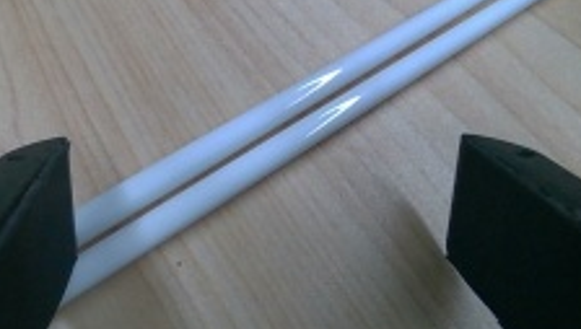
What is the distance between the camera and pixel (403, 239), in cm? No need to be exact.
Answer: approximately 11 centimetres
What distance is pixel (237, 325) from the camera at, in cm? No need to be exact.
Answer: approximately 10 centimetres
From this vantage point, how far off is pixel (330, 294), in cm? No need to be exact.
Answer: approximately 11 centimetres
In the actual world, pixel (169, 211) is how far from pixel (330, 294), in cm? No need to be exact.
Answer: approximately 3 centimetres
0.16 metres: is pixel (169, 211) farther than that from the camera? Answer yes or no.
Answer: no
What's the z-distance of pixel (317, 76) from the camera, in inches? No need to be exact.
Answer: approximately 5 inches
